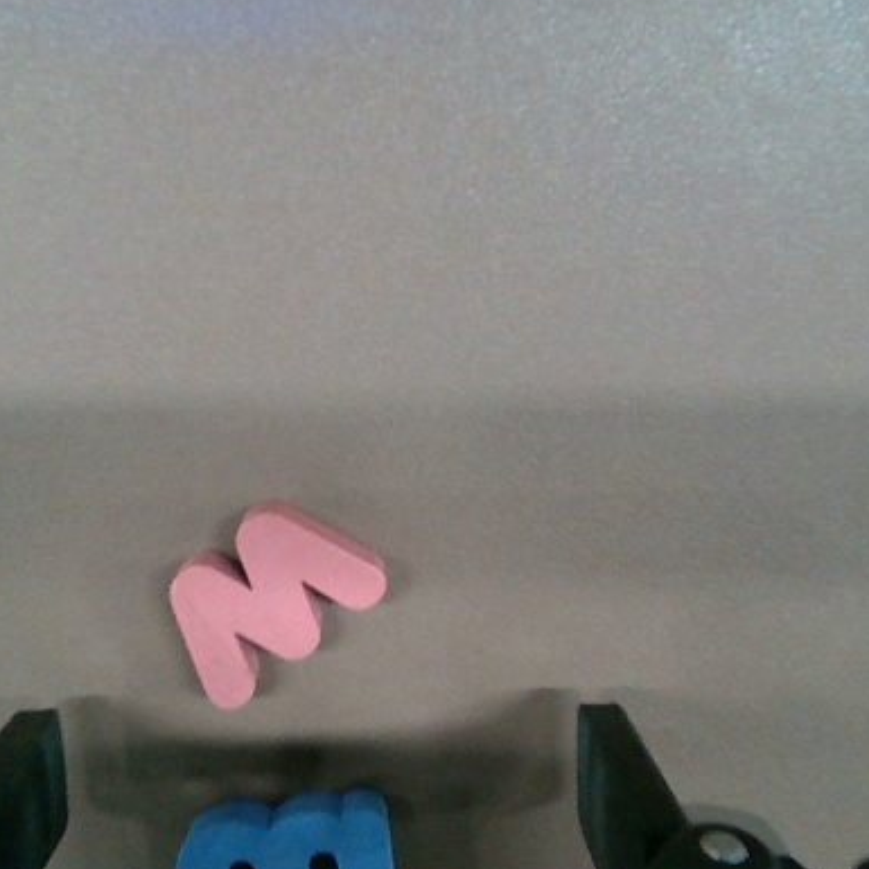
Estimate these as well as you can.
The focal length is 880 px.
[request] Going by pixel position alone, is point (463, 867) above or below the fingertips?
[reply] below
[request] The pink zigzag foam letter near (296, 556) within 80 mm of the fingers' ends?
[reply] yes
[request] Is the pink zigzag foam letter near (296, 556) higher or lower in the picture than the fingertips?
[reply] higher
